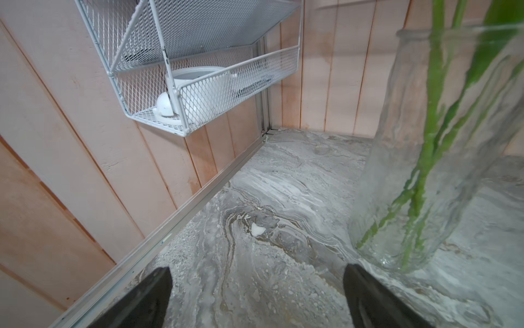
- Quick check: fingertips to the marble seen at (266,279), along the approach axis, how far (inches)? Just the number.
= 2.5
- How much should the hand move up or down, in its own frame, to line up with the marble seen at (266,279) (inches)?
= 4.1 down
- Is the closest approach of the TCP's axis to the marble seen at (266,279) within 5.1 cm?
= No
